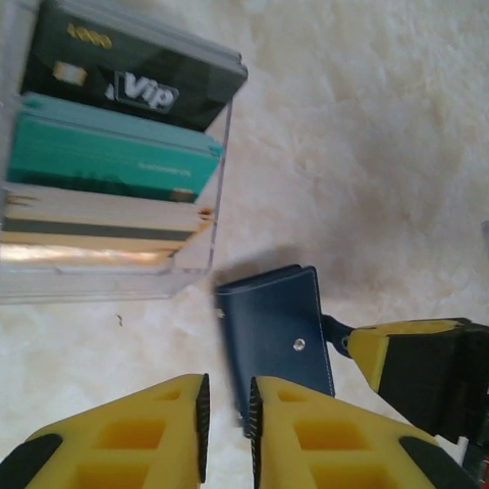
> Rotate the picture 90 degrees anticlockwise: which edge, top or bottom, is the teal credit card seen at x=69, y=145 now closer to?
bottom
> Would the teal credit card seen at x=69, y=145 be left of centre in a horizontally flipped copy of this image?
no
